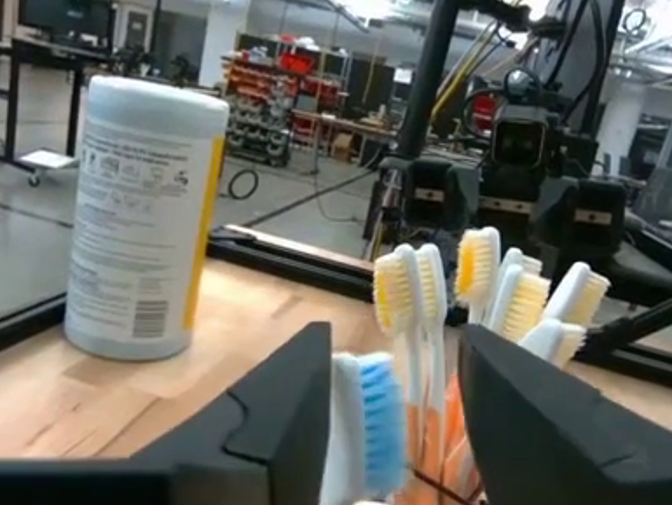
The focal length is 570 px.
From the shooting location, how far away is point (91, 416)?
378 mm

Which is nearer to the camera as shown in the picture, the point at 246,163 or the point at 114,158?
the point at 114,158

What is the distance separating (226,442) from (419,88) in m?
1.06

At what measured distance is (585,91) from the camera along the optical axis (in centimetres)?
90.2

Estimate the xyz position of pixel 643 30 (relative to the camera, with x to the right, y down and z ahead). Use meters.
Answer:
(2.536, -1.830, 4.576)

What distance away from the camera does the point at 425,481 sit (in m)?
0.22

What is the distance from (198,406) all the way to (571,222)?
33.7 cm

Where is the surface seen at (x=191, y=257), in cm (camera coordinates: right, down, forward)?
(-11.6, 0.4, 45.5)

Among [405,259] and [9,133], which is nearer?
[405,259]

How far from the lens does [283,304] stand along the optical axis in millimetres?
638

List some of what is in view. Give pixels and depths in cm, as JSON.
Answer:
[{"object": "brush heads", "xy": [412, 283], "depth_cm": 20.1}]

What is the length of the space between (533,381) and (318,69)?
5.33m

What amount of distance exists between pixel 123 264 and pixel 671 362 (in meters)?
0.62

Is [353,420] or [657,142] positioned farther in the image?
[657,142]

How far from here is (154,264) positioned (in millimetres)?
436

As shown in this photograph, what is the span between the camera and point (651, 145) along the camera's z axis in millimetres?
4743

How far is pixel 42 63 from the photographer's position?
363.5 cm

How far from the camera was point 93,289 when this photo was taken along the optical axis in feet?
1.44
